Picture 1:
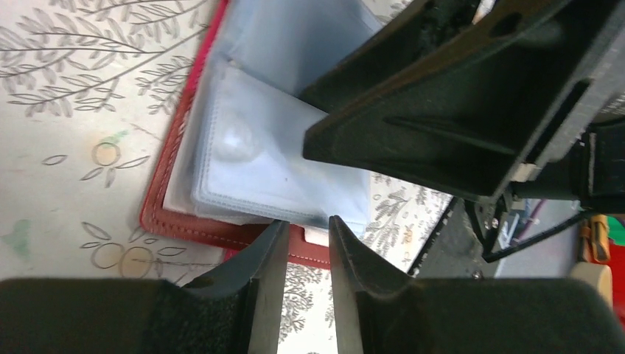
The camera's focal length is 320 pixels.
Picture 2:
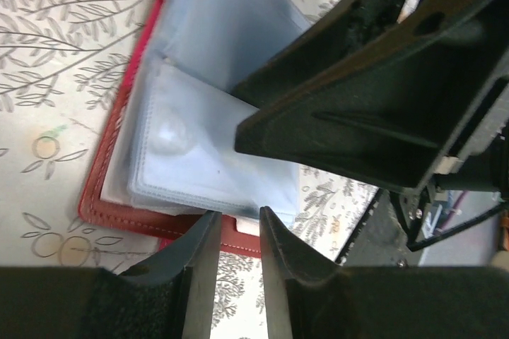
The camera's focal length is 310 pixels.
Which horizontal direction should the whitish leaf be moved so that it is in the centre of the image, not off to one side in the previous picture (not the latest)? Right.
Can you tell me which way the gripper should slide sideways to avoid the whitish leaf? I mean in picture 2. Right.
